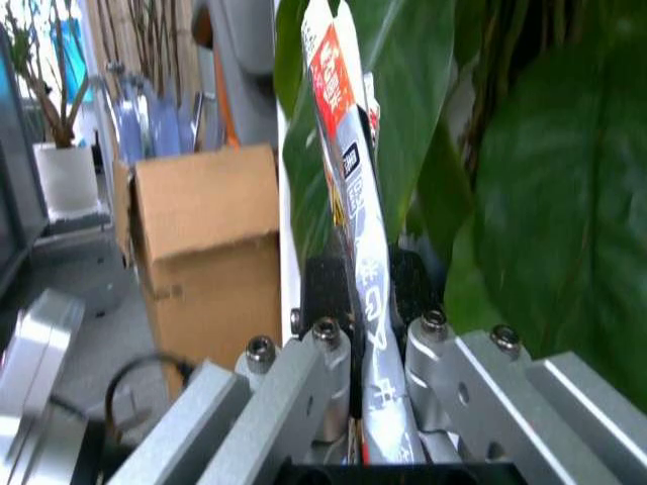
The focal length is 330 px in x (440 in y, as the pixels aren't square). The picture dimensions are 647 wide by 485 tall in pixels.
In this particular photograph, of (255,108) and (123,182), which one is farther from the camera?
(255,108)

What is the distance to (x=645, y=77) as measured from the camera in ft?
0.806

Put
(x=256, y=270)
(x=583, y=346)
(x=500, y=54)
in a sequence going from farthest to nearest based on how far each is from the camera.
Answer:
(x=256, y=270) → (x=500, y=54) → (x=583, y=346)

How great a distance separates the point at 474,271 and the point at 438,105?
147mm

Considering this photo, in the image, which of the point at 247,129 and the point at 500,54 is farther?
the point at 247,129

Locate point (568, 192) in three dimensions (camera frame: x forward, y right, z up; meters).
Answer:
(0.268, 0.206, 0.034)

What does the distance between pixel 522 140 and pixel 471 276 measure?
106 mm

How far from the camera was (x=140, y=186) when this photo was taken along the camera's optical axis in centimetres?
73.2

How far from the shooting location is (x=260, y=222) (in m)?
0.844

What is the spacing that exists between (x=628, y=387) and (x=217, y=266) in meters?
0.802

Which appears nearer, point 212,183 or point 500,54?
point 500,54

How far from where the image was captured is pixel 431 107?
0.252m

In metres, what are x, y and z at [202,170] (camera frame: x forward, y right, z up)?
(0.794, -0.283, 0.139)

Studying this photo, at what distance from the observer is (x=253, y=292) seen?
3.062 ft

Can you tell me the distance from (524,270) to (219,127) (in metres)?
1.095

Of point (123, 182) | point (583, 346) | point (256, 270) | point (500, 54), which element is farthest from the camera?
point (256, 270)

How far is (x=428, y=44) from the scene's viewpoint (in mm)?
263

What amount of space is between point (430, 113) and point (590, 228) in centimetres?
14.3

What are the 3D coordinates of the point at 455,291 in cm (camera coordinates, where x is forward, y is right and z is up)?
(33.9, 14.0, -3.5)

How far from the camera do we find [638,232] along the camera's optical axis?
0.757 ft

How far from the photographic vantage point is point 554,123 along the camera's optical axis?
0.926ft

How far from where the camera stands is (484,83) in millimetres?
318

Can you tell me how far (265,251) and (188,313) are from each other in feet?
0.773
